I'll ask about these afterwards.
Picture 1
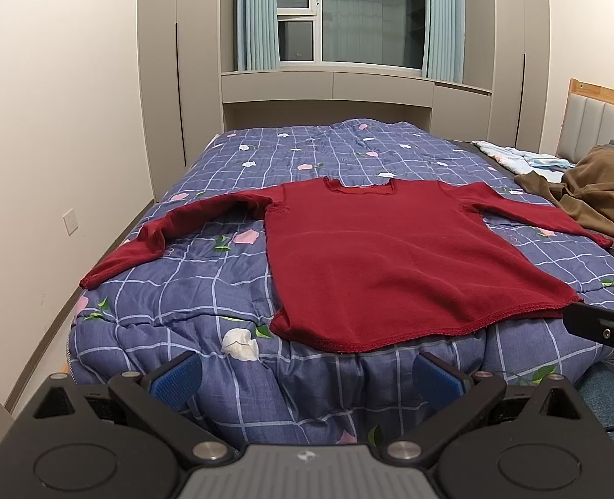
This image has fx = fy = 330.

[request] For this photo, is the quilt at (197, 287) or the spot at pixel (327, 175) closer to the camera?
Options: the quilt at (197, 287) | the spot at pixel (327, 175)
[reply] the quilt at (197, 287)
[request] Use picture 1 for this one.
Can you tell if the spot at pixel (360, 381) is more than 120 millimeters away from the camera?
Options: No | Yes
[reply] Yes
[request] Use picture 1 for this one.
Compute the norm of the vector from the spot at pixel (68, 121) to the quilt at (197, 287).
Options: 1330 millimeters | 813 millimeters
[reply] 1330 millimeters
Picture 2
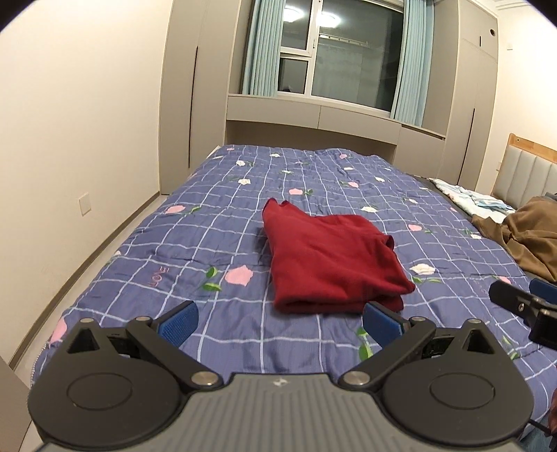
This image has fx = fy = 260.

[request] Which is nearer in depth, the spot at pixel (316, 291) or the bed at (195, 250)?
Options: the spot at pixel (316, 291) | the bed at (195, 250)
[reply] the spot at pixel (316, 291)
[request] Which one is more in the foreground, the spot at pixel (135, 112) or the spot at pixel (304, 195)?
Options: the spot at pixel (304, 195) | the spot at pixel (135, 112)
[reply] the spot at pixel (304, 195)
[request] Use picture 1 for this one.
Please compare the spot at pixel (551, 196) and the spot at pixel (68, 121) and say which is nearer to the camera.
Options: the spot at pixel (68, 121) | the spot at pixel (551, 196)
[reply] the spot at pixel (551, 196)
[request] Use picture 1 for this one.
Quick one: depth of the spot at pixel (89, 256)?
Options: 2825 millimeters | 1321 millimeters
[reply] 1321 millimeters
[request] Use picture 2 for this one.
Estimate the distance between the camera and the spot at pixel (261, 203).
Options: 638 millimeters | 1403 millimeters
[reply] 638 millimeters
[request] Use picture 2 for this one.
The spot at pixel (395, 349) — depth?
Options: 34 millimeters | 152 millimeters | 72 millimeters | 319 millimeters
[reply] 72 millimeters
